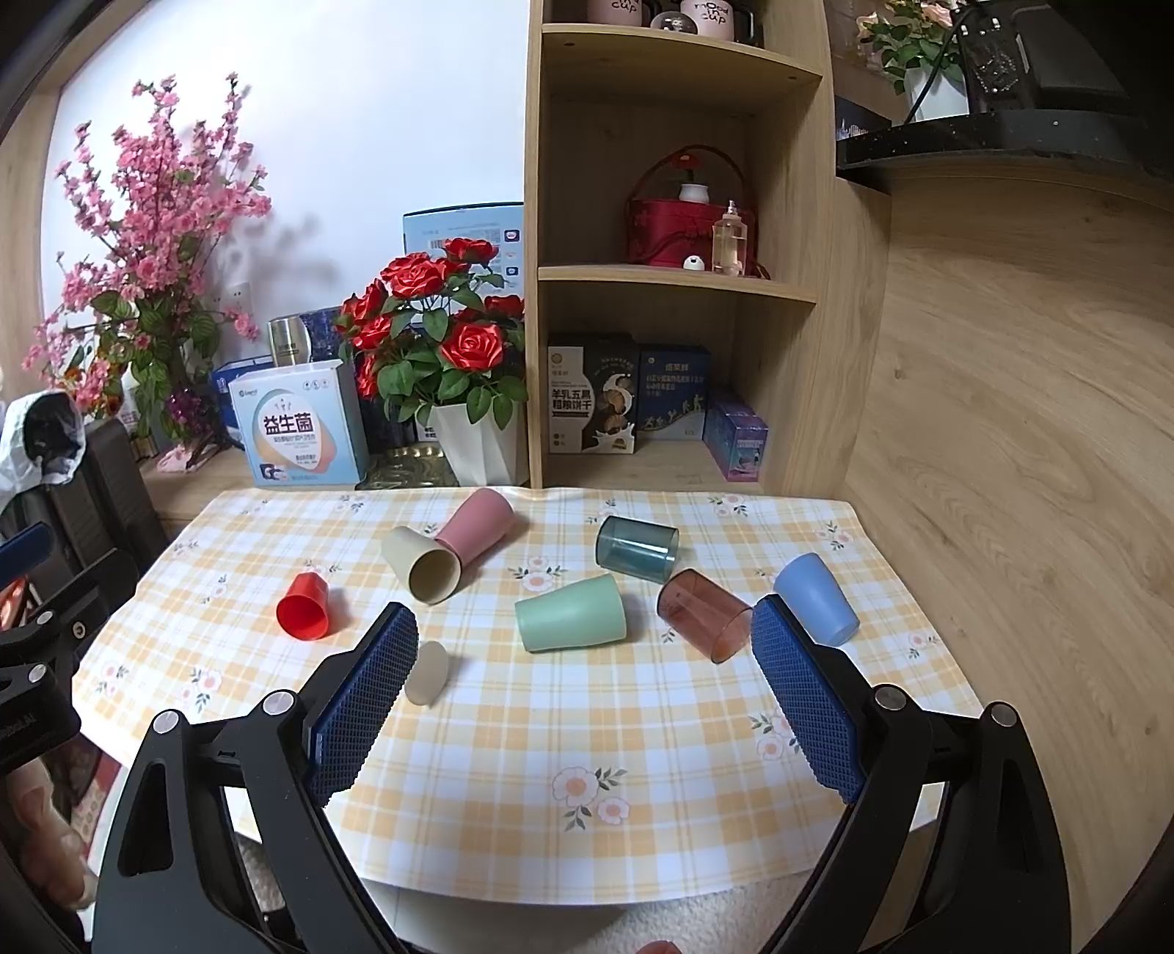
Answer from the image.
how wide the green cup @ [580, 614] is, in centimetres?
I'd put it at 6.4 cm.

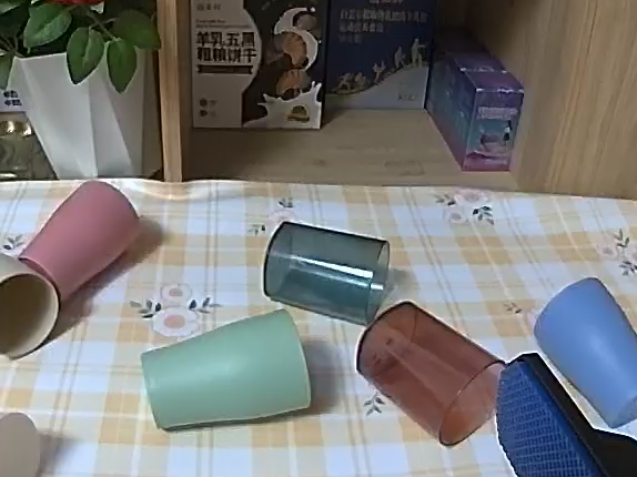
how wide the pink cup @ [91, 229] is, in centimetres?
I'd put it at 6.5 cm.

